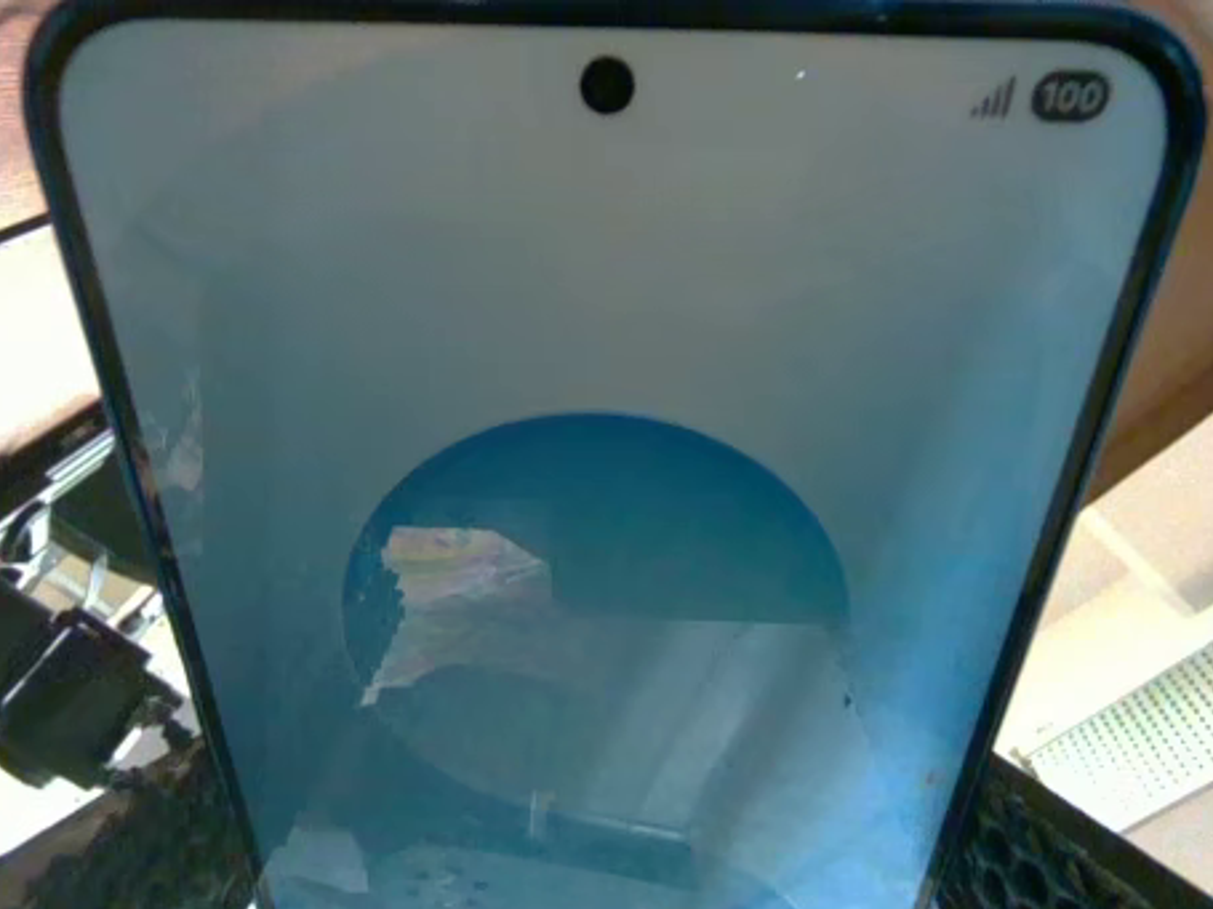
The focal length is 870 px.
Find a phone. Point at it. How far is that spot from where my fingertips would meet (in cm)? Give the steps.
Where the fingertips would meet: at (597, 788), depth ≈ 9.5 cm
Phone: at (614, 307), depth ≈ 6.2 cm
Ahead = object depth - fingertip depth = 6.2 - 9.5 = -3.3 cm
Right of the fingertips ≈ 0.2 cm
Down from the fingertips ≈ -4.6 cm
Total distance = √(ahead² + right² + down²) = √((-3.3)² + 0.2² + (-4.6)²) = 5.7 cm
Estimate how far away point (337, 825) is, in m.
0.087
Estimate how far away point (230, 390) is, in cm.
6.5
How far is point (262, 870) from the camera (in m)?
0.091
